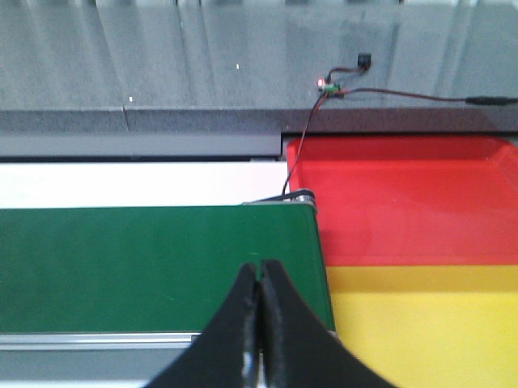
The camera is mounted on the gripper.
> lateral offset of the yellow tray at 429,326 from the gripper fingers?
right: 6.2 in
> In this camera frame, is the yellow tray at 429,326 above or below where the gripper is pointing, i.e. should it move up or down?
down
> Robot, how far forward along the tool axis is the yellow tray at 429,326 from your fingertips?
8.3 in
